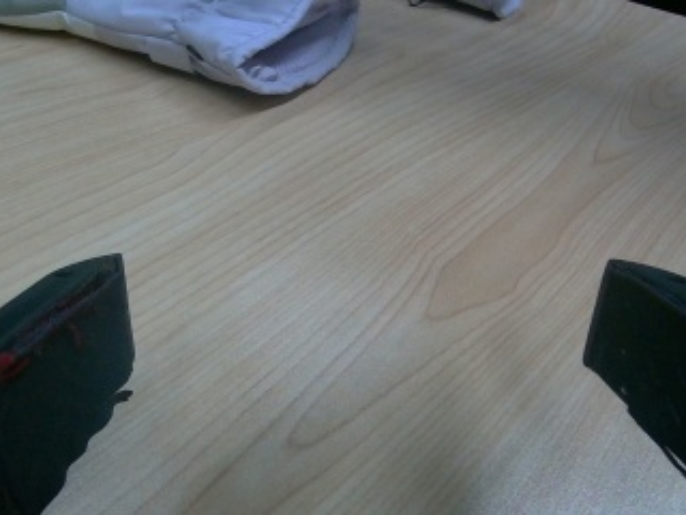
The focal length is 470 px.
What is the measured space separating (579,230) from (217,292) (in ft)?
0.452

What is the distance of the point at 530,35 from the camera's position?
12.42 inches

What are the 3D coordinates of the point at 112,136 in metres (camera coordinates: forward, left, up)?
(0.203, 0.104, 0.055)

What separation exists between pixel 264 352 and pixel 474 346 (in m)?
0.063

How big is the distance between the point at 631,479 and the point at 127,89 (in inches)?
10.16

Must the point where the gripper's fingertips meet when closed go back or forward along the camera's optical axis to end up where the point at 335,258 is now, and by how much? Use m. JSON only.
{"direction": "forward", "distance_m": 0.050}

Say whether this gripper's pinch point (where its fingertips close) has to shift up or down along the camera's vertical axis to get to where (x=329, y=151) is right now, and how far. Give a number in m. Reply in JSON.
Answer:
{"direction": "up", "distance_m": 0.054}

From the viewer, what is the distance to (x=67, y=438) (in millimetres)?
67

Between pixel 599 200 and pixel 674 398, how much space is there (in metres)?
0.144

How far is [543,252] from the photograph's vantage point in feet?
0.570

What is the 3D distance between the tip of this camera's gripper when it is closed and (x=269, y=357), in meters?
0.039

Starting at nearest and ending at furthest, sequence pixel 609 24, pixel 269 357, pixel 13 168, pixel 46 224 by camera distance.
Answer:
pixel 269 357 < pixel 46 224 < pixel 13 168 < pixel 609 24

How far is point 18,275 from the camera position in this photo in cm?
14.5

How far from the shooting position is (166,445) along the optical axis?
113 mm

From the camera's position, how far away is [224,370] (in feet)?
0.423

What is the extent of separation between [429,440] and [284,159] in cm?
12.9

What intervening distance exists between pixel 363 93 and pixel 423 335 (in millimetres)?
151

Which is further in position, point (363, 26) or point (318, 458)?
point (363, 26)

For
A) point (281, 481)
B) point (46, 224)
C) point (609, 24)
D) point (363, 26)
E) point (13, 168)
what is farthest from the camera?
point (609, 24)

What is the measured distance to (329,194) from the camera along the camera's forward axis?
0.187 m

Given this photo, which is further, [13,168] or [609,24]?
[609,24]

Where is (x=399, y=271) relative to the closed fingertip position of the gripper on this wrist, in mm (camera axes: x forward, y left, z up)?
(48, -16, 2)

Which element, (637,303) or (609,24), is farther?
(609,24)

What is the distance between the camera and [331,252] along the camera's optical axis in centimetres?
16.5

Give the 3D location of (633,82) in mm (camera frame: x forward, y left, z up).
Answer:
(276, -167, 101)

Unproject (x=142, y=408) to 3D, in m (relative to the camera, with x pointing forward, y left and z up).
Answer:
(0.119, 0.053, -0.040)

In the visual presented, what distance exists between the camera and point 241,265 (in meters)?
0.157
